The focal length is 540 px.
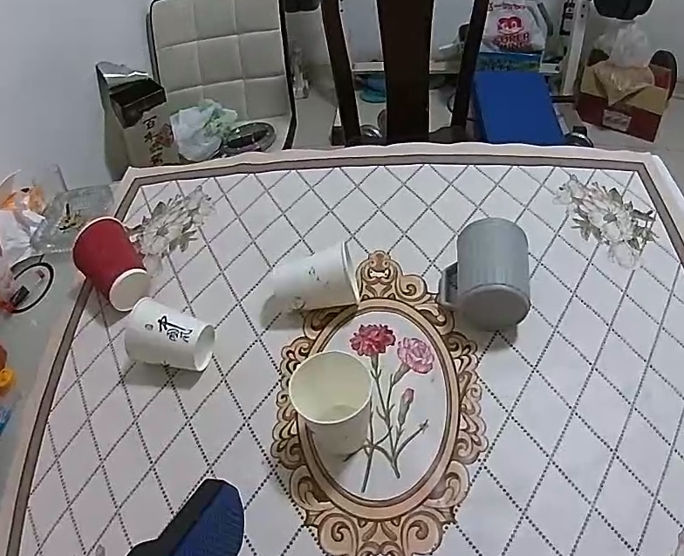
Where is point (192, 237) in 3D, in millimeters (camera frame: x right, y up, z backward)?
(-215, 59, -748)

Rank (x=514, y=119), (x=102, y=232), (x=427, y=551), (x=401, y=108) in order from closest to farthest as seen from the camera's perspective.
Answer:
1. (x=427, y=551)
2. (x=102, y=232)
3. (x=401, y=108)
4. (x=514, y=119)

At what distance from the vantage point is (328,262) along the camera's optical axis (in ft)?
1.931

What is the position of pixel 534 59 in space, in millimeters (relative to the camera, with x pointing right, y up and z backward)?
(746, 922, -1997)

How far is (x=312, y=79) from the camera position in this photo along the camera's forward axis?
2.516 metres

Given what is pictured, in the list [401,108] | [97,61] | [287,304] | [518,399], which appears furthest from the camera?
[401,108]

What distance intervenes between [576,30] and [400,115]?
3.916 ft

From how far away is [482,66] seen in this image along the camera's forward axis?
6.656 ft

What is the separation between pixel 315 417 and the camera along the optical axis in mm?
461

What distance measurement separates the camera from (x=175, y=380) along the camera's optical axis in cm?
58.9

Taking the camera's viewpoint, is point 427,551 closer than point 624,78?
Yes

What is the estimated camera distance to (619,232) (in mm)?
668

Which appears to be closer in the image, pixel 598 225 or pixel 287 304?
pixel 287 304

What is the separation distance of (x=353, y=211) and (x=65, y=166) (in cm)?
75.4

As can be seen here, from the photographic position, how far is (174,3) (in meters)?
1.358

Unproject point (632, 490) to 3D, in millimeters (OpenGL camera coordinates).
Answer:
(271, -203, -429)

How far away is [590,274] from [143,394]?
1.829 ft

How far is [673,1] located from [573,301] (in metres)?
2.374

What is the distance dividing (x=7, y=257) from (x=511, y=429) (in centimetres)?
78.0

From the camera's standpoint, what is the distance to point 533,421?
0.499m

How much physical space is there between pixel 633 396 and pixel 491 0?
1947 mm

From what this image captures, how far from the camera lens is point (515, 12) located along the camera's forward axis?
193.1 centimetres

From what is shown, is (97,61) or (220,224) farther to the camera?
(97,61)
